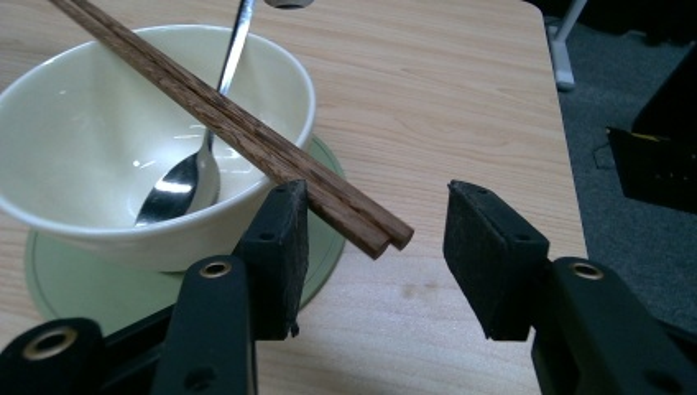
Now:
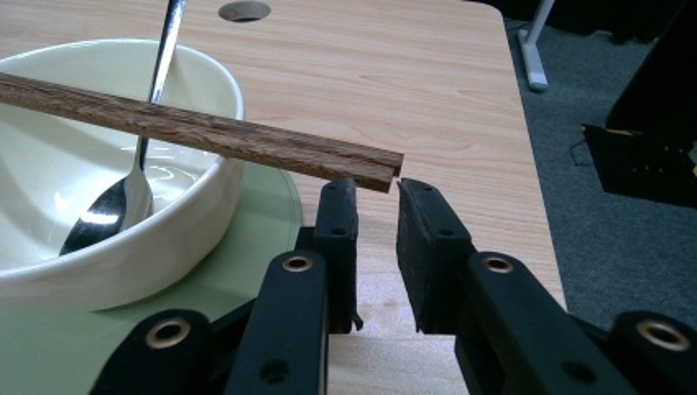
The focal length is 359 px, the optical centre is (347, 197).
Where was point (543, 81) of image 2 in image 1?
[570, 80]
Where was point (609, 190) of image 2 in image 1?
[629, 195]
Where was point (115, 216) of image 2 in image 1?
[189, 186]
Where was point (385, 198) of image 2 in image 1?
[426, 188]
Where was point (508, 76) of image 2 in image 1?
[547, 77]
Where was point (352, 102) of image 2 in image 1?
[394, 94]
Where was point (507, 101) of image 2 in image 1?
[545, 101]
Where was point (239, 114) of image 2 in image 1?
[312, 102]
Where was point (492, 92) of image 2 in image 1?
[530, 92]
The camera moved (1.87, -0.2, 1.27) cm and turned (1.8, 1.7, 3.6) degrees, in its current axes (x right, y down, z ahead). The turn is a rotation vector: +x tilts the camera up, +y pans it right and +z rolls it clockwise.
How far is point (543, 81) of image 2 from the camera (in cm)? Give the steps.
In image 1: (570, 80)
Lens distortion: small
With the camera's turn undone = (570, 80) rotated by (-1.8, -1.7, -3.6) degrees = (546, 81)
Shift in x = 546 - 543 = 3 px, too small to triangulate
Estimated depth ≈ 142.6 cm
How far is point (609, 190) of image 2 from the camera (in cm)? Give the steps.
In image 1: (629, 195)
Lens distortion: small
With the camera's turn undone = (629, 195) rotated by (-1.8, -1.7, -3.6) degrees = (612, 189)
Shift in x = 612 - 609 = 3 px, too small to triangulate
Estimated depth ≈ 108.6 cm
